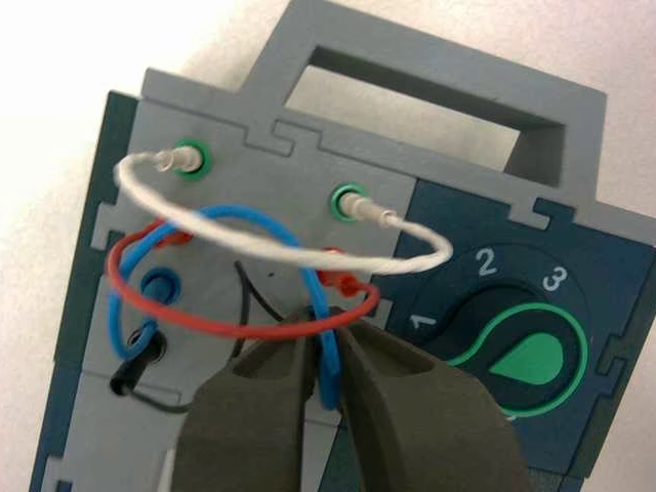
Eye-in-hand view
Q1. Which one is farther, camera-wise: the point at (81,167) or the point at (448,305)?
A1. the point at (81,167)

Q2. Which one is farther, camera-wise: the point at (496,322) or the point at (634,244)?
A2. the point at (634,244)

Q3. depth of the green knob near (527,360)
A3. 15.6cm

Q4. what is distance of the point at (502,98) to the camera
A4. 16.2cm

